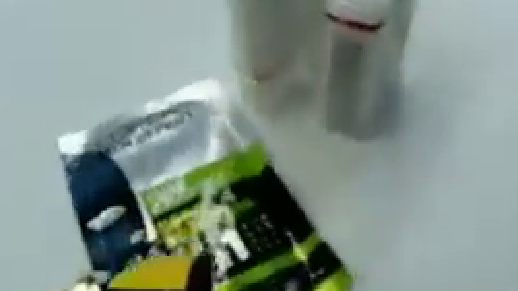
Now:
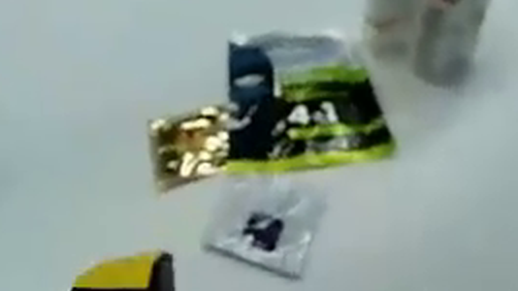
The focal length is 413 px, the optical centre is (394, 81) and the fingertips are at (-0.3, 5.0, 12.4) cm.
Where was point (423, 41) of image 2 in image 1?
[336, 84]
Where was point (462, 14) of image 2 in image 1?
[387, 36]
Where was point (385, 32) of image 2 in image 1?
[271, 81]
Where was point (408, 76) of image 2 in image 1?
[320, 133]
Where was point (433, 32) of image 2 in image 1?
[351, 72]
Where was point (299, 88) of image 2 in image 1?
[178, 214]
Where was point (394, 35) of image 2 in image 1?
[288, 78]
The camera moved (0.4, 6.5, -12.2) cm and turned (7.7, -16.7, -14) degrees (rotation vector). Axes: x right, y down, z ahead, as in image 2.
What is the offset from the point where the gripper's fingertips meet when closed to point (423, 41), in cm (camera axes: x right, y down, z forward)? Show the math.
In image 1: (336, 84)
Lens distortion: small
Corrected for the turn = (336, 84) rotated by (-7.7, 16.7, 14) degrees = (450, 140)
Shift in y = 140 - 41 = 99 px
Pixels from centre = 140 - 81 = 59 px
Depth = (focal length * move down - pixels from centre * move ahead) / shift = (413 * 6.5 - 59 * (-12.2)) / 99 = (2684.5 - (-719.8)) / 99 = 3404.3 / 99 = 34.4 cm
Right of the camera = (x - centre x) * depth / focal length = (423 - 394) * 34.4 / 413 = 2.4 cm
Down from the camera = (y - centre y) * depth / focal length = (41 - 81) * 34.4 / 413 = -3.3 cm
Offset = (right, down, depth) - fingertips = (2.4, -3.3, 34.4) - (-0.3, 5.0, 12.4) = (2.7, -8.3, 22.0) cm
If I closed now, would that point be between the fingertips? no
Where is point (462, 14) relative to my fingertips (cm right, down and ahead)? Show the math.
In image 1: (387, 36)
Lens distortion: small
Corrected for the turn = (387, 36) rotated by (-7.7, 16.7, 14) degrees = (514, 106)
Shift in y = 106 - 14 = 92 px
Pixels from centre = 106 - 81 = 25 px
Depth = (focal length * move down - pixels from centre * move ahead) / shift = (413 * 6.5 - 25 * (-12.2)) / 92 = (2684.5 - (-305)) / 92 = 2989.5 / 92 = 32.5 cm
Right of the camera = (x - centre x) * depth / focal length = (462 - 394) * 32.5 / 413 = 5.4 cm
Down from the camera = (y - centre y) * depth / focal length = (14 - 81) * 32.5 / 413 = -5.3 cm
Offset = (right, down, depth) - fingertips = (5.4, -5.3, 32.5) - (-0.3, 5.0, 12.4) = (5.7, -10.3, 20.1) cm
If I closed now, would that point be between the fingertips? no
